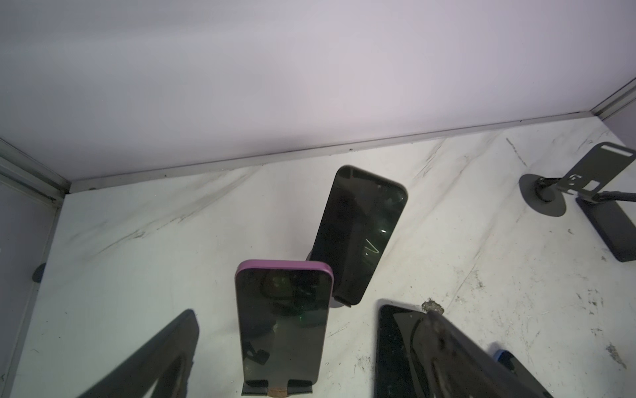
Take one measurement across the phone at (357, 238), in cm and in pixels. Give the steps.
Real size ≈ 7.1 cm
Opposite edges: (320, 223), (384, 249)
Apparent size = √((384 - 320)² + (249 - 223)²) = 69 px
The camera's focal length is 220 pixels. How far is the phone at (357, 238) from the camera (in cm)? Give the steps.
Depth = focal length · real size / apparent size = 220 · 7.1 / 69 = 22.6 cm
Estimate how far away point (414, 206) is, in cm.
39.3
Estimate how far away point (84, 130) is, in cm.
31.7
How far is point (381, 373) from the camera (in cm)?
27.9
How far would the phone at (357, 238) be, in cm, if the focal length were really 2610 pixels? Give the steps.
Depth = focal length · real size / apparent size = 2610 · 7.1 / 69 = 268.6 cm
